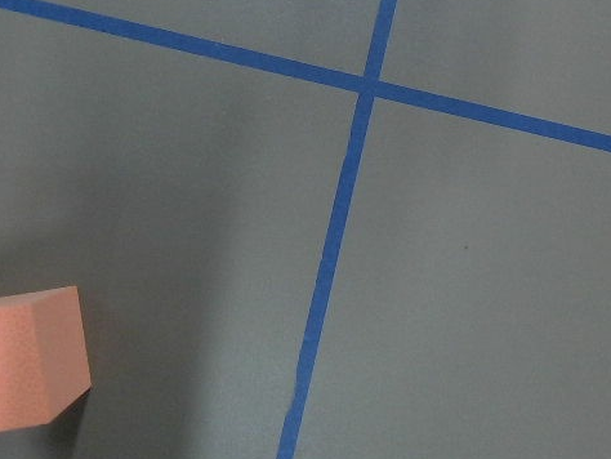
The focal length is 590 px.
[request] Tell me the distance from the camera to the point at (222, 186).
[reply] about 0.359 meters
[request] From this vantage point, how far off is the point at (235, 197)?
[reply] about 0.360 meters
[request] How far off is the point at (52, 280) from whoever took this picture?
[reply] about 0.358 meters
